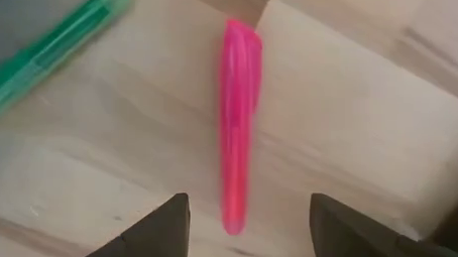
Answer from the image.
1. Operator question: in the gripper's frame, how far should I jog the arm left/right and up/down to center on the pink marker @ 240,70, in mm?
3 mm to the left; 42 mm up.
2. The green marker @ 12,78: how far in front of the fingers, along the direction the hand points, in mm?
29 mm.
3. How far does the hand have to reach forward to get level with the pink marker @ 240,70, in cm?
2.7 cm.
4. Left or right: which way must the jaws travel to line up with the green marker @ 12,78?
Left.
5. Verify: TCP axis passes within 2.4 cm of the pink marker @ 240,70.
No.
